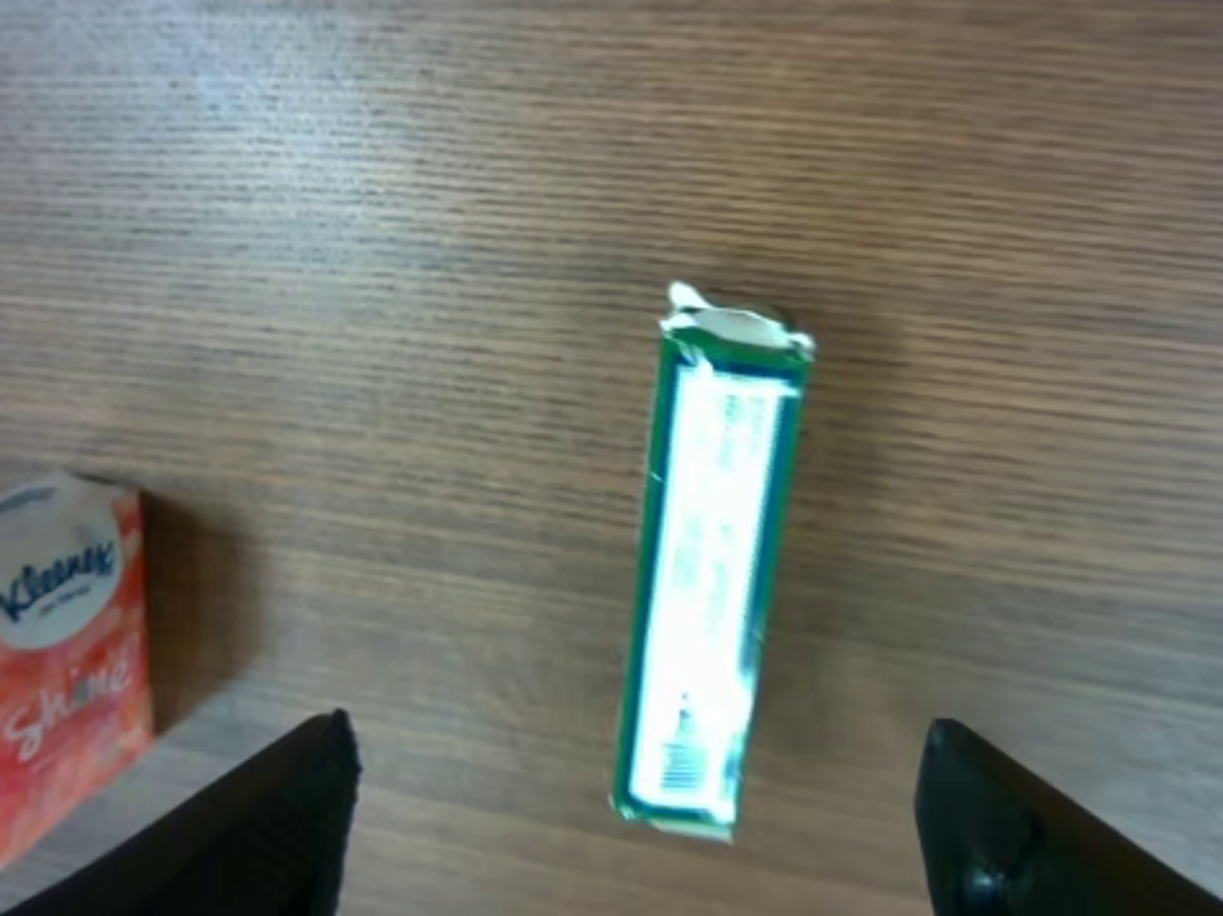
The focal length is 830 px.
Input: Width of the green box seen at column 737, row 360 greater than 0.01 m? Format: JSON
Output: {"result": true}
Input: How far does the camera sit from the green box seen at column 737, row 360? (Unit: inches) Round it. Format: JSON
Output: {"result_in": 5}
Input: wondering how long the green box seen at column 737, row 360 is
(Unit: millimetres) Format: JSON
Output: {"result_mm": 95}
